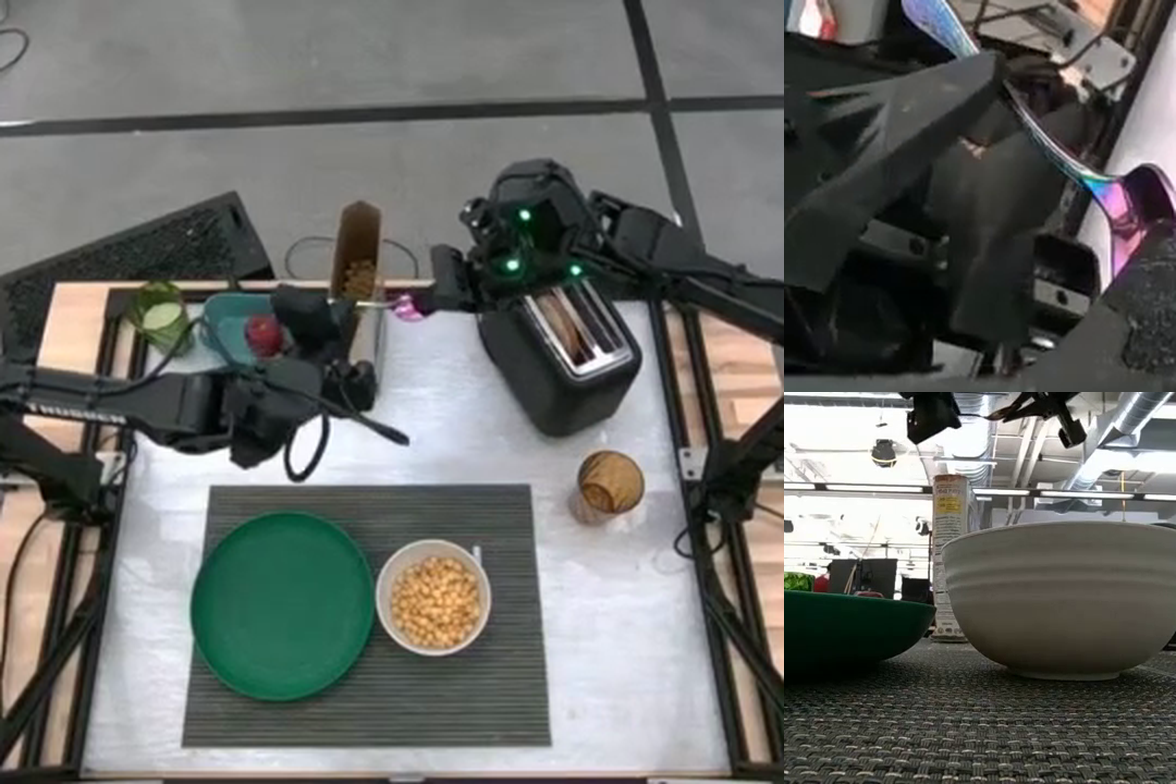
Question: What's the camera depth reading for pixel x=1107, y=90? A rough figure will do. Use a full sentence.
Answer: The camera sees pixel x=1107, y=90 at a depth of 67 cm.

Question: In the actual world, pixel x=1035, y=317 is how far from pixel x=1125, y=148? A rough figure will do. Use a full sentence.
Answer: Taking depth into account, pixel x=1035, y=317 and pixel x=1125, y=148 are 51 cm apart.

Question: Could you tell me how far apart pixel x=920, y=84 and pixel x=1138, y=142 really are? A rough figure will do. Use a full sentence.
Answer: The distance separating pixel x=920, y=84 and pixel x=1138, y=142 is roughly 52 cm.

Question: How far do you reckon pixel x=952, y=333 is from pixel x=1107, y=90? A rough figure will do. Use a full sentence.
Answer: Measured in 3D, the distance from pixel x=952, y=333 to pixel x=1107, y=90 is 49 cm.

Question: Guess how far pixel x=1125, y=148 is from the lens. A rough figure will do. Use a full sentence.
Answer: Pixel x=1125, y=148 lies at roughly 70 cm from the camera.

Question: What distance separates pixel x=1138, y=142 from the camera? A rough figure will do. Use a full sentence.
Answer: The camera is separated from pixel x=1138, y=142 by 68 cm.

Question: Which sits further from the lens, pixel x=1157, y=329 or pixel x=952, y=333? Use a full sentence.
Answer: Of pixel x=952, y=333 and pixel x=1157, y=329, the more remote from the camera is pixel x=952, y=333.

